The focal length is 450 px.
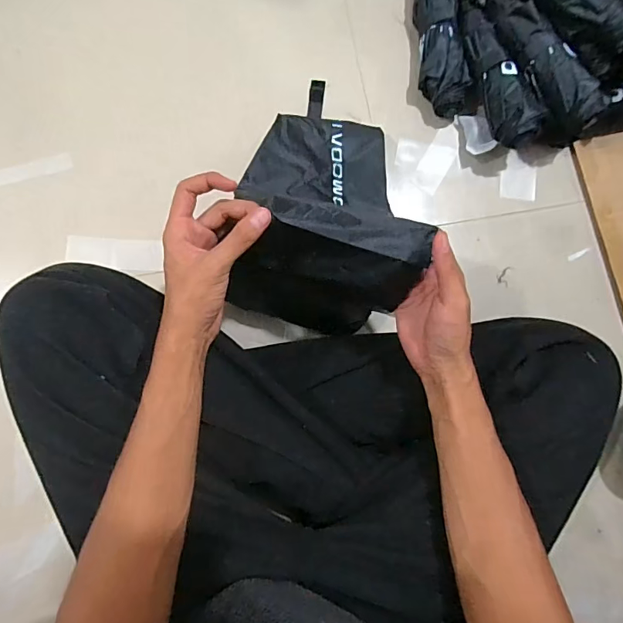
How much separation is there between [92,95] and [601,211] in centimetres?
72.5

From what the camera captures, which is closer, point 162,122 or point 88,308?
point 88,308

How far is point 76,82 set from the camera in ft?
1.97

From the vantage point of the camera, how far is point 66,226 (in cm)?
58.5

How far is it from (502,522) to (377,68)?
1.873ft

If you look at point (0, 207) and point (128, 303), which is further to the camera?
point (0, 207)

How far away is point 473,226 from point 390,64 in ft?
0.85

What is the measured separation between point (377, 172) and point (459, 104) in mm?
145

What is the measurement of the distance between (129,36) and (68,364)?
19.73 inches

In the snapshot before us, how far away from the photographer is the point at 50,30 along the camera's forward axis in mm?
595

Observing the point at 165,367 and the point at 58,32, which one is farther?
the point at 58,32

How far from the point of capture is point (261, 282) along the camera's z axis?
54.8 centimetres

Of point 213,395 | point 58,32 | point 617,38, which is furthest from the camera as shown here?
point 58,32

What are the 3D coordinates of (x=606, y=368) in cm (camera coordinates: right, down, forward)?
(29.2, 5.5, 45.1)

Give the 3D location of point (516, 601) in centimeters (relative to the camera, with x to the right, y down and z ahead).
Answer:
(16.1, 22.7, 36.6)

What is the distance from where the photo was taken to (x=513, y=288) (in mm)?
607

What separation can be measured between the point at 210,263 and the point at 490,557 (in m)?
0.33

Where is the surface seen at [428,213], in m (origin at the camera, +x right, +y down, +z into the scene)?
(0.159, -0.135, 0.604)

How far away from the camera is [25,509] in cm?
55.9

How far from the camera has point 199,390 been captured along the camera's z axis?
1.279 ft

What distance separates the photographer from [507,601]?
0.37 m

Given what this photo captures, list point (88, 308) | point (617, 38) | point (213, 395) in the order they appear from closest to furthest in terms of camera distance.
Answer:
point (88, 308) < point (213, 395) < point (617, 38)

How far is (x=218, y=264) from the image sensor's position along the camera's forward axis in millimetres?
369
